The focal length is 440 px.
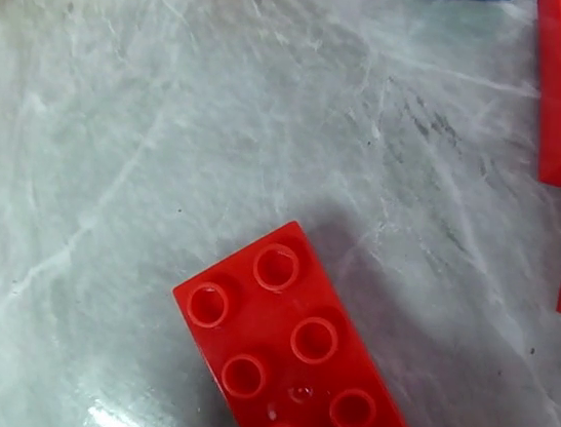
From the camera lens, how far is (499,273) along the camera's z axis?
3.85 inches

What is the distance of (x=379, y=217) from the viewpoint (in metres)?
0.11

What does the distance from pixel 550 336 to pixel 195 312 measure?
0.287ft

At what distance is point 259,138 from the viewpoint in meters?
0.12

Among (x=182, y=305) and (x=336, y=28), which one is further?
(x=336, y=28)

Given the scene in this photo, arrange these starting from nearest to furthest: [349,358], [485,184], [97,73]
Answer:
[349,358], [485,184], [97,73]

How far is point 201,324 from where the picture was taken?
85mm

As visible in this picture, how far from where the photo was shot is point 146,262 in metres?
0.11

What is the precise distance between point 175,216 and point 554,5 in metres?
0.12

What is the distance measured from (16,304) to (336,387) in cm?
10.7

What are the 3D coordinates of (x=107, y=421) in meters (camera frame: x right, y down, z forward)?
(-0.052, 0.059, 0.107)

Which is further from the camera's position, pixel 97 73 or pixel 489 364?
pixel 97 73

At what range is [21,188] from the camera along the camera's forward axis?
5.07 inches

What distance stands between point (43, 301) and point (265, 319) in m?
0.08

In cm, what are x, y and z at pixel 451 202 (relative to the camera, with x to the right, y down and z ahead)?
(4.3, -0.3, 10.3)

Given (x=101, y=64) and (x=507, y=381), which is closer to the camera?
(x=507, y=381)

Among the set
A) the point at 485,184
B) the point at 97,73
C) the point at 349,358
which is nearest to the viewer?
the point at 349,358

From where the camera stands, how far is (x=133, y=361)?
0.11 metres

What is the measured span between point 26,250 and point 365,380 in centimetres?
11.2

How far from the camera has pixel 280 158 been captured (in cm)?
11.3

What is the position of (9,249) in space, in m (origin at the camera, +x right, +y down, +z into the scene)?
(-0.093, 0.010, 0.125)

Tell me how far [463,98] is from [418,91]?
0.041ft

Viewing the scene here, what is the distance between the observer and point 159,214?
116mm
